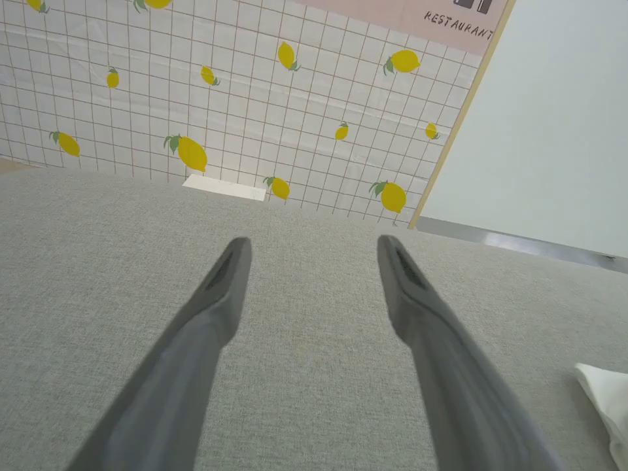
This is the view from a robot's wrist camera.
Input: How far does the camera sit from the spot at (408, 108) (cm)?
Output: The camera is 80.1 cm from the spot at (408, 108).
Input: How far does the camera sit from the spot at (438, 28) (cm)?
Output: The camera is 71.0 cm from the spot at (438, 28).
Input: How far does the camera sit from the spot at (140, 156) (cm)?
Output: The camera is 84.5 cm from the spot at (140, 156).
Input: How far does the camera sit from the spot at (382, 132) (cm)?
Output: The camera is 83.2 cm from the spot at (382, 132).
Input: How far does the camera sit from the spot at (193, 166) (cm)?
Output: The camera is 86.6 cm from the spot at (193, 166).
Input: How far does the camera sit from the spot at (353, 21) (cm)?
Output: The camera is 69.7 cm from the spot at (353, 21).
